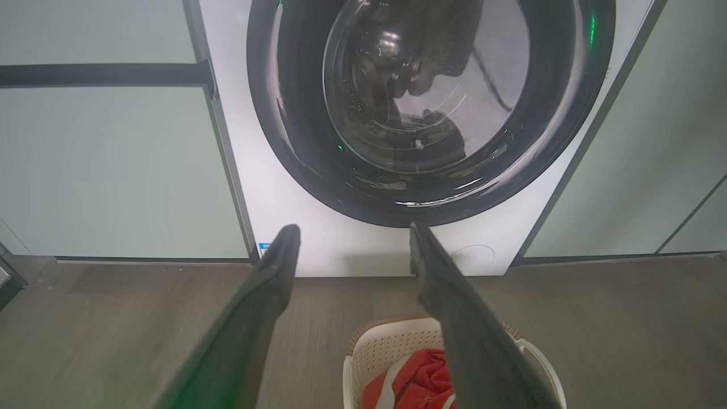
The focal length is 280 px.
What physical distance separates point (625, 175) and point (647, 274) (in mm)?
446

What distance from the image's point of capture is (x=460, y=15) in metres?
0.357

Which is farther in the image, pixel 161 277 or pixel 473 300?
pixel 161 277

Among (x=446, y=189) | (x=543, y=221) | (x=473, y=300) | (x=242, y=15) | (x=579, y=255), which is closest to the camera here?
(x=473, y=300)

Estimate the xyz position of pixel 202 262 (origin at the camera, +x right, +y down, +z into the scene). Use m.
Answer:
(-0.375, 0.155, 0.652)

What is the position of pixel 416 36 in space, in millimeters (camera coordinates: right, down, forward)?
(75, -217, 375)

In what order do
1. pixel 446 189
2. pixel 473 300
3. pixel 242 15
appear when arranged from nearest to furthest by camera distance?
pixel 473 300, pixel 242 15, pixel 446 189

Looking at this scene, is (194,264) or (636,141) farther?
(194,264)

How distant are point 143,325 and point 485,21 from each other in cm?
84.6

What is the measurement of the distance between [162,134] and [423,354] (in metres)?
0.571

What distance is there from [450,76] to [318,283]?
0.535 metres

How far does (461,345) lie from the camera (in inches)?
2.41

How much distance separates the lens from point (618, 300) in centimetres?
69.1

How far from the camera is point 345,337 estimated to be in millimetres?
583

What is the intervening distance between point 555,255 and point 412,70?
1.989 ft

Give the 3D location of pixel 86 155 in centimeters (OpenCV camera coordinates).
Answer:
(-46.0, -6.8, 44.7)

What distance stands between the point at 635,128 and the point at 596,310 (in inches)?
17.93

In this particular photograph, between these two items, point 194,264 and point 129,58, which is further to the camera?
point 194,264

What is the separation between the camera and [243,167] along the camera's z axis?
1.529 feet

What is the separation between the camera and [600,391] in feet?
1.698

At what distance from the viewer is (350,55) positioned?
0.379m

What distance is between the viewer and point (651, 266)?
2.577ft

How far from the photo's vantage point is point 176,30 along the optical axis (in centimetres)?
34.6
